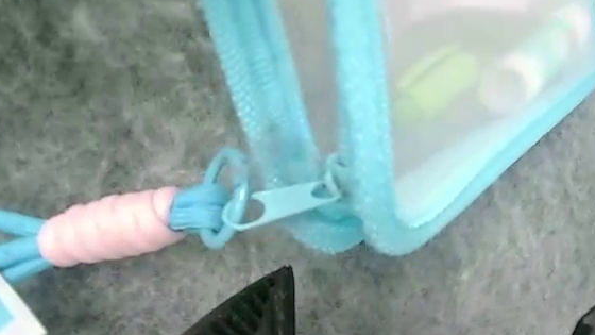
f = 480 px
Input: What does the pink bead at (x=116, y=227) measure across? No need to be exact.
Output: 15 mm.
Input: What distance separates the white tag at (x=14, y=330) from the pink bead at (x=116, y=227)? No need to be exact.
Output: 31 mm.
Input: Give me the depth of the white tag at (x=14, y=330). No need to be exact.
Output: 107 mm.
